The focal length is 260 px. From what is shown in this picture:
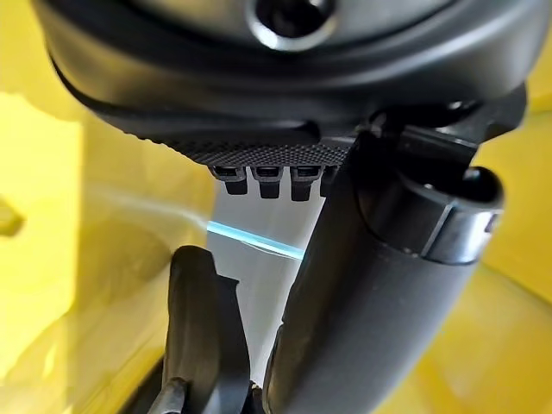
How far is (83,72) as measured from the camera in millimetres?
51

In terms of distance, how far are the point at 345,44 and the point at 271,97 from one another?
1.6cm

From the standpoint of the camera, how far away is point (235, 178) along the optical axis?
5.40 inches

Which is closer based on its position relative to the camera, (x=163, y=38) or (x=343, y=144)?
(x=163, y=38)

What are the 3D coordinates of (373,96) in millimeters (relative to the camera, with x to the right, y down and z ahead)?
(16, -22, 48)

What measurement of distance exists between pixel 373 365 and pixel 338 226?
0.043m

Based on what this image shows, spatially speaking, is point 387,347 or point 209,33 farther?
point 387,347

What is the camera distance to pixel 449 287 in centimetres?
6.1

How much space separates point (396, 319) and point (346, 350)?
1.8cm

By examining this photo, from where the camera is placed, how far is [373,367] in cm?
7.5

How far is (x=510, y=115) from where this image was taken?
5.1cm

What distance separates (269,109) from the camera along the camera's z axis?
5.3cm

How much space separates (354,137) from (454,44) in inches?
1.00

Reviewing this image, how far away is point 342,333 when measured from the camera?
0.072 m

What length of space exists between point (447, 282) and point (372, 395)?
0.048 m

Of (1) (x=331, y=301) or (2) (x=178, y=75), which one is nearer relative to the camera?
(2) (x=178, y=75)

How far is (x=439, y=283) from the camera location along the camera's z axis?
0.060 m

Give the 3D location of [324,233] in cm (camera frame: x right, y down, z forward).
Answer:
(1.0, 0.4, 6.9)

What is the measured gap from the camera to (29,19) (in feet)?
0.498

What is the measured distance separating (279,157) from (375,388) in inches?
3.08

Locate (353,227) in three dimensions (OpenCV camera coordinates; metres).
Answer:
(0.015, 0.002, 0.061)
